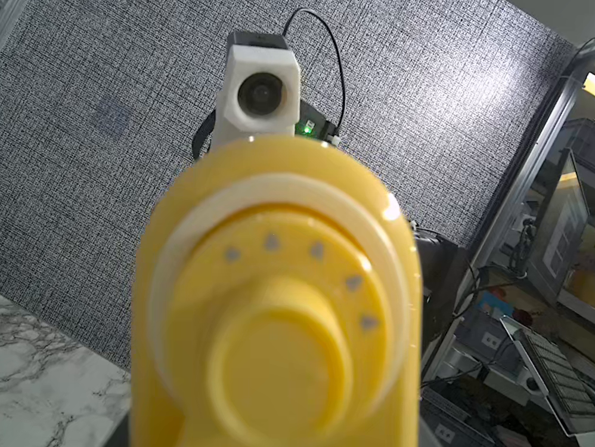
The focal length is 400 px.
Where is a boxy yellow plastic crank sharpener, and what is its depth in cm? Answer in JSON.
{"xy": [276, 305], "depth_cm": 5.7}
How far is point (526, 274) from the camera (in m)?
0.61
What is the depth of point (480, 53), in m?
0.76
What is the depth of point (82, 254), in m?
0.75
